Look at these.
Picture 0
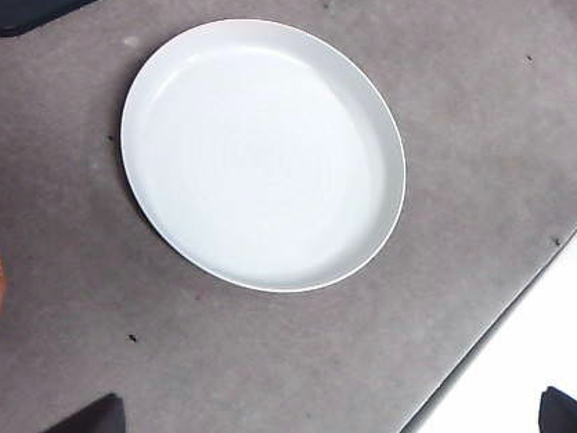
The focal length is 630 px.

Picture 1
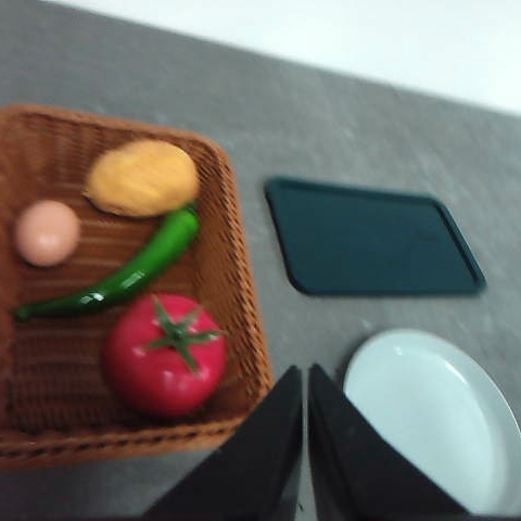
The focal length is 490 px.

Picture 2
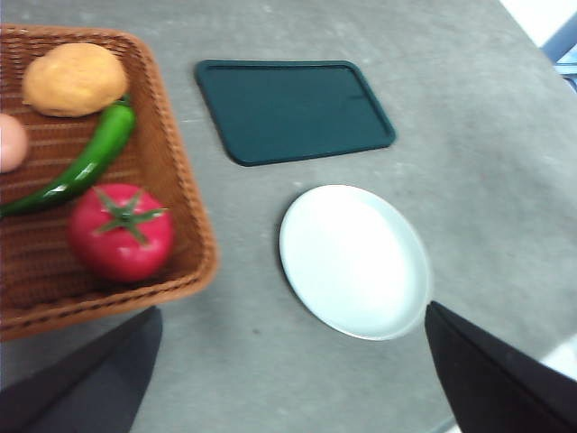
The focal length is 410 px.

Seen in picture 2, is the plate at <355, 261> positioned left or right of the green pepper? Right
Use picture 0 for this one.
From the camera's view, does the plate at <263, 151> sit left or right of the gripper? Left
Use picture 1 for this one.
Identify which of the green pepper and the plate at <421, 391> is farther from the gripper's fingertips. The plate
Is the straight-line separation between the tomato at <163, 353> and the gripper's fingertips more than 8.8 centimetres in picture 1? Yes
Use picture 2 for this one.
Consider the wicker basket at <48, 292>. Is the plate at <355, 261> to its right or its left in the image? Right
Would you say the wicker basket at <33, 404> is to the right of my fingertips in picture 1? No
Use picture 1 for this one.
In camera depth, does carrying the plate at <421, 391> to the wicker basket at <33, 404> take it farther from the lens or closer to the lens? Closer
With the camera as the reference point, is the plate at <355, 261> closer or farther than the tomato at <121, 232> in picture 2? Farther
